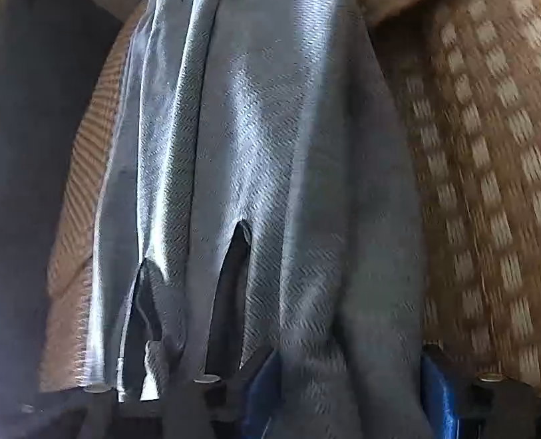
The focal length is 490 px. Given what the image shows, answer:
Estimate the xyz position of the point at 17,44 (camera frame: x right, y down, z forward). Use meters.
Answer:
(-0.411, -0.282, 0.677)

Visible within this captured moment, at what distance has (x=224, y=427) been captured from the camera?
85 millimetres

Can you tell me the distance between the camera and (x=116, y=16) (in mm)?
749

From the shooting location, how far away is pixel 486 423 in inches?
2.85

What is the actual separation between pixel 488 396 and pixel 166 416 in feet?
0.202

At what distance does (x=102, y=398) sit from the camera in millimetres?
88

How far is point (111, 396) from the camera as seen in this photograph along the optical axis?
8.9 cm

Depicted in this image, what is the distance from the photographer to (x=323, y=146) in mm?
150

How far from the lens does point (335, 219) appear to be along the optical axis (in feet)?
0.474

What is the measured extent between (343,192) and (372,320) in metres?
0.040

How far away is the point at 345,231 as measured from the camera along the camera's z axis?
0.143 metres

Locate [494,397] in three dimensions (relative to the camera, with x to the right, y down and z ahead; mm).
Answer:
(42, 34, 83)

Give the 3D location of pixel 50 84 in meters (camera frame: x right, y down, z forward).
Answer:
(-0.344, -0.210, 0.688)

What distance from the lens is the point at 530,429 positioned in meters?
0.069
